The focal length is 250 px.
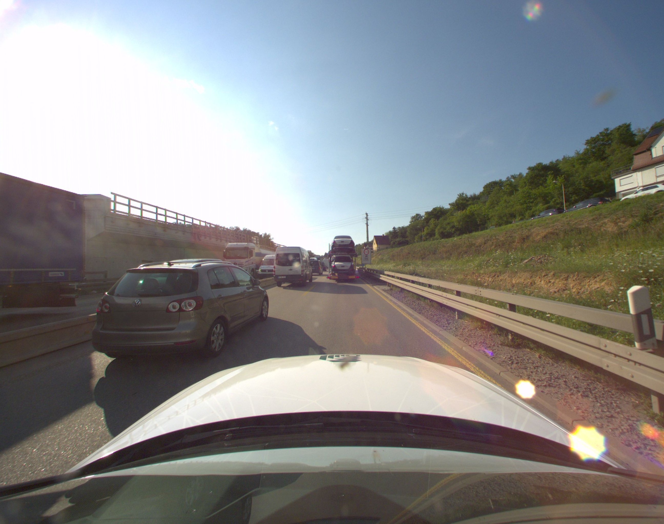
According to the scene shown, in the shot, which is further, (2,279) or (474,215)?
(474,215)

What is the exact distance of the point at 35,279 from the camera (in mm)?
7220

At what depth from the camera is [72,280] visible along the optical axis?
8223 mm

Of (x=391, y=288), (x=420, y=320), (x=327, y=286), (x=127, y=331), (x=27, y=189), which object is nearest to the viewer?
(x=127, y=331)

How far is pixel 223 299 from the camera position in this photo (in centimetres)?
446

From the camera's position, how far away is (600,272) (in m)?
8.46

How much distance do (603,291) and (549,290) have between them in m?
2.96

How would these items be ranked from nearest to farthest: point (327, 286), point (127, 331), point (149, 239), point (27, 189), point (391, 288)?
point (127, 331) → point (27, 189) → point (391, 288) → point (327, 286) → point (149, 239)

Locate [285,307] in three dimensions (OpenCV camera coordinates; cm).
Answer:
(-179, 162, 871)

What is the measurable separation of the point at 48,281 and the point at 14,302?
0.83 metres

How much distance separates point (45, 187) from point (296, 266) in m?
10.3

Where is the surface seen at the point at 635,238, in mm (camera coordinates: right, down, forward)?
(20463, -1497, 16994)

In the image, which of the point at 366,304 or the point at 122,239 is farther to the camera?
the point at 122,239

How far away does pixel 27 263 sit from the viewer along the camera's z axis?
276 inches

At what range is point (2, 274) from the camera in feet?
21.3

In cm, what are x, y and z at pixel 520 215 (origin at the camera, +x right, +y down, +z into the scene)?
(4279, -1026, 5787)

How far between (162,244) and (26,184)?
17676 millimetres

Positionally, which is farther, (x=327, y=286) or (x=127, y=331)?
(x=327, y=286)

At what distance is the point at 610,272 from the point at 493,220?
66222 millimetres

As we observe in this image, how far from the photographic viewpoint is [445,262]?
38803 mm

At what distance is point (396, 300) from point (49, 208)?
1158 centimetres

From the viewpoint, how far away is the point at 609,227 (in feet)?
70.2

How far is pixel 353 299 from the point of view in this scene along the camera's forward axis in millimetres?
10346
